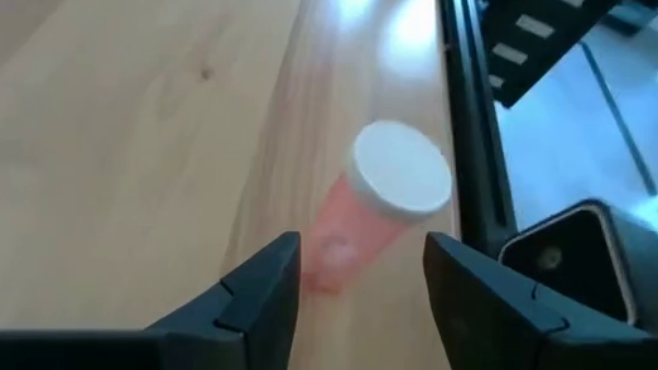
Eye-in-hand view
How far must the fingertips go to be at the pink bottle at x=373, y=212?

0.015 metres.

